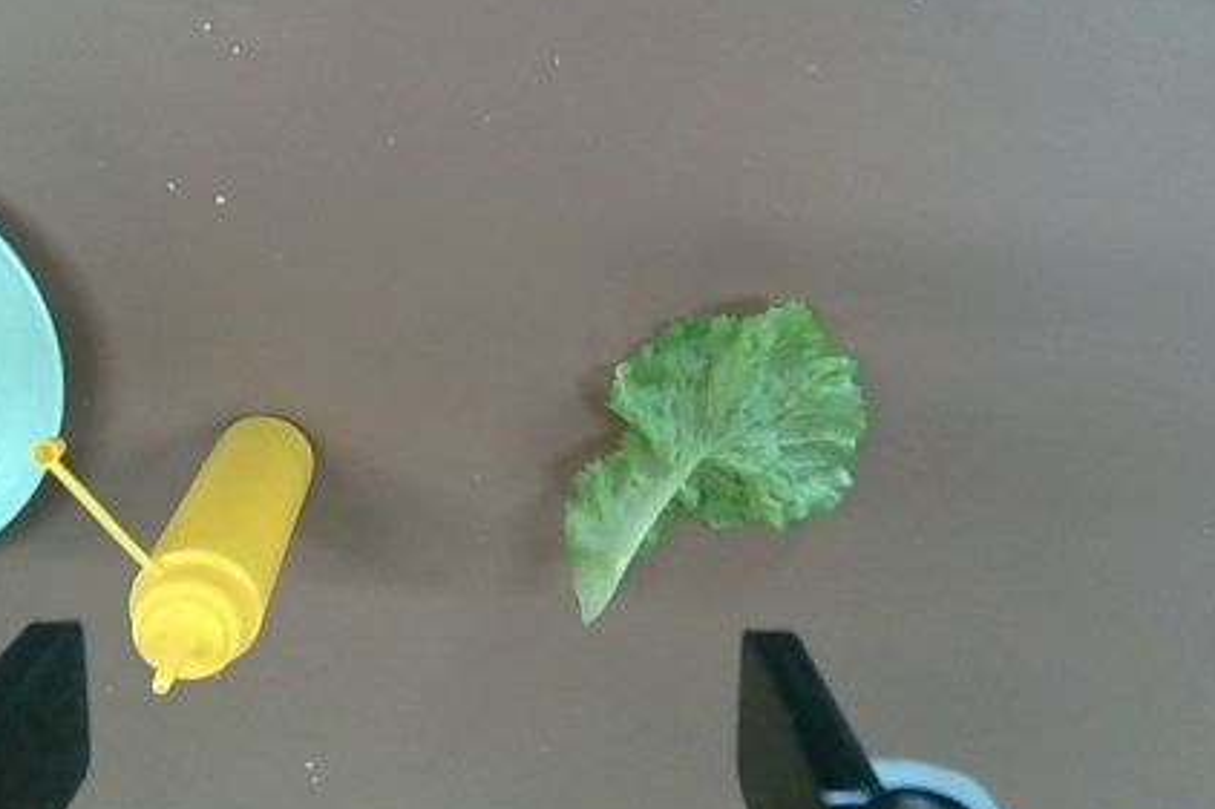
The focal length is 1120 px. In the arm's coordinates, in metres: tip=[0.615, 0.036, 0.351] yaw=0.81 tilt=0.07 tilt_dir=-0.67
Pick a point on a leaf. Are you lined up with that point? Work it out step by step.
Leaf: at (721, 433)
Going straight down, the gripper lands at: (460, 241)
Offset right in the image: about 0.117 m
Offset up in the image: about -0.088 m
Image right, in the arm's axes = (cos(yaw), sin(yaw)) = (cos(0.81), sin(0.81)) = (0.689, 0.724)
Image up, in the arm's axes = (-sin(yaw), cos(yaw)) = (-0.724, 0.689)
Move = offset right * image right + offset up * image up = 0.117 * (0.689, 0.724) + (-0.088) * (-0.724, 0.689) = (0.144, 0.024) m
Target = tip + move = (0.615, 0.036) + (0.144, 0.024) = (0.759, 0.060) m
Length of the move = sqrt(0.144^2 + 0.024^2) = 0.146 m
Lined up (within 0.02 m)? 0.146 >= 0.02, so no
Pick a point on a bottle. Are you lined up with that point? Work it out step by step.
Bottle: at (223, 548)
Going straight down, the gripper lands at: (460, 241)
Offset right in the image: about -0.084 m
Offset up in the image: about -0.087 m
Image right, in the arm's axes = (cos(yaw), sin(yaw)) = (cos(0.81), sin(0.81)) = (0.689, 0.724)
Image up, in the arm's axes = (-sin(yaw), cos(yaw)) = (-0.724, 0.689)
Move = offset right * image right + offset up * image up = -0.084 * (0.689, 0.724) + (-0.087) * (-0.724, 0.689) = (0.005, -0.121) m
Target = tip + move = (0.615, 0.036) + (0.005, -0.121) = (0.620, -0.085) m
Length of the move = sqrt(0.005^2 + (-0.121)^2) = 0.121 m
Lined up (within 0.02 m)? 0.121 >= 0.02, so no
